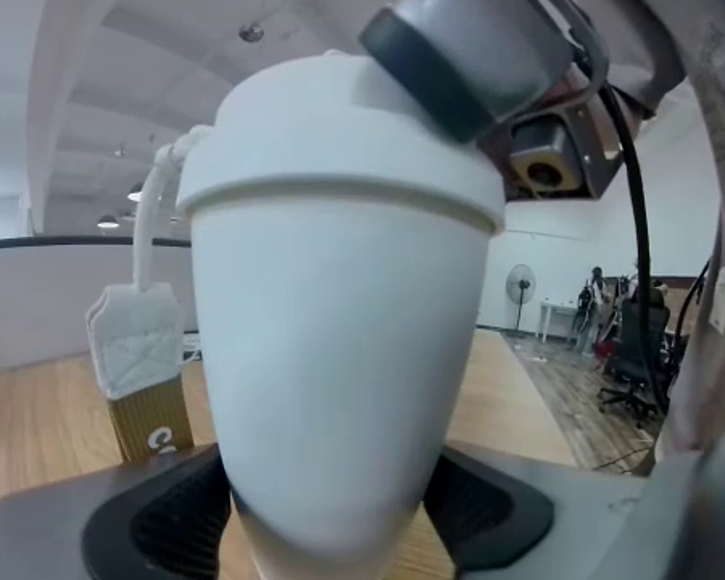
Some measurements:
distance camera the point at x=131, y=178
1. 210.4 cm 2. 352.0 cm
2
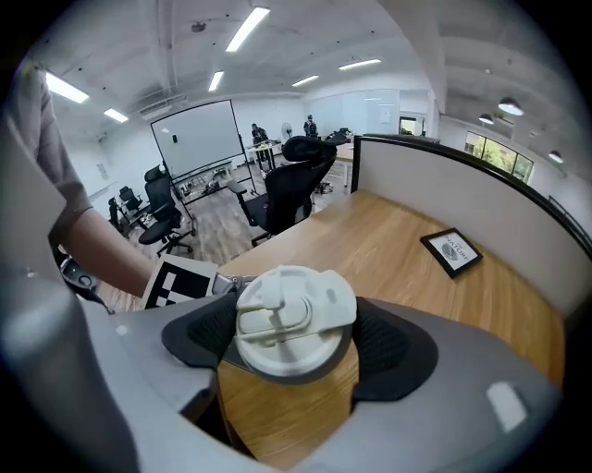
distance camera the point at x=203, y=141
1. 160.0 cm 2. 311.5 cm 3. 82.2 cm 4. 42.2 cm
1
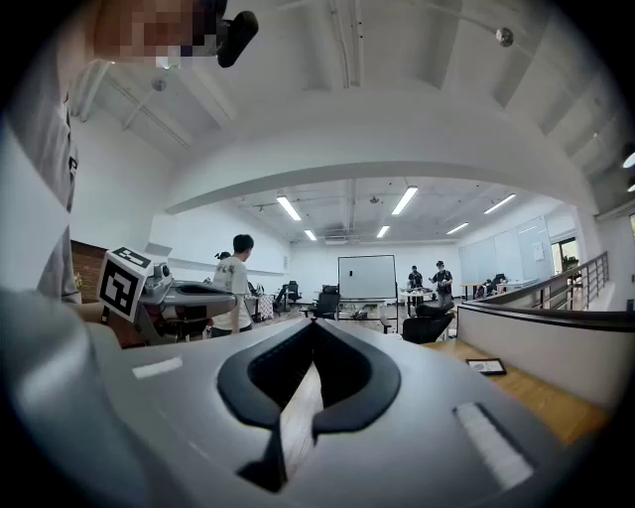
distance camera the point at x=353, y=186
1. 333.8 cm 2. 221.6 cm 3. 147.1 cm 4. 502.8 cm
1
